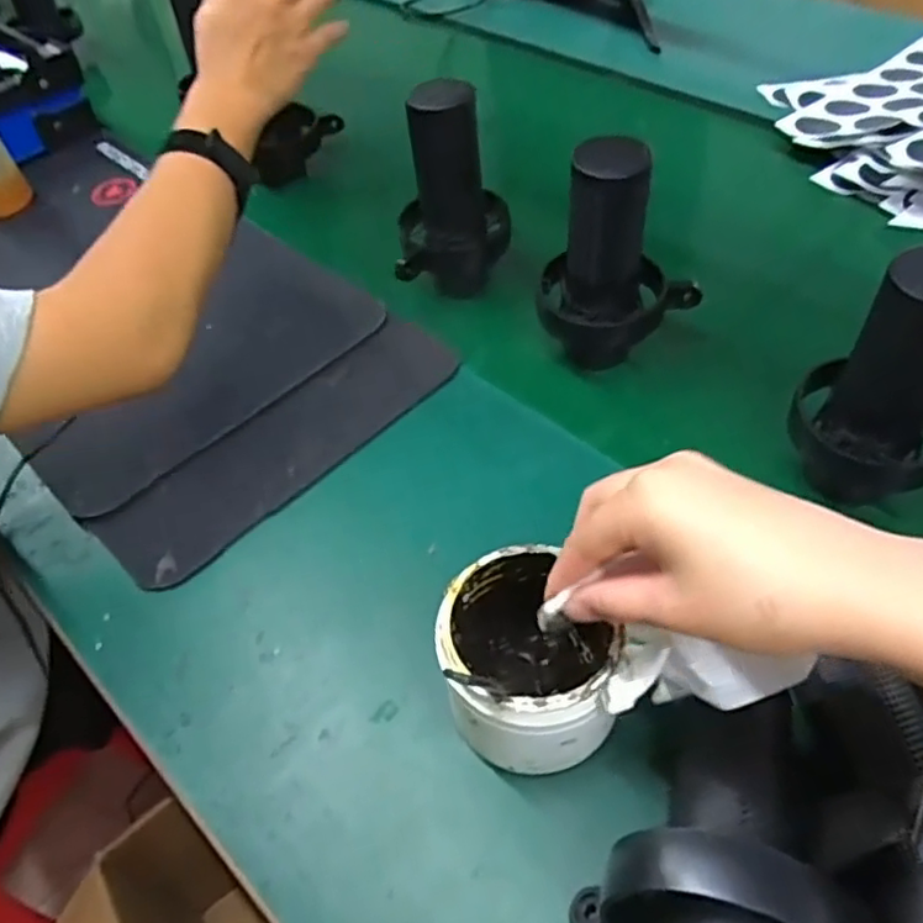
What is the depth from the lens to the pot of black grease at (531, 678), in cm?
40.9
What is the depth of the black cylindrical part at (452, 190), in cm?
62.4
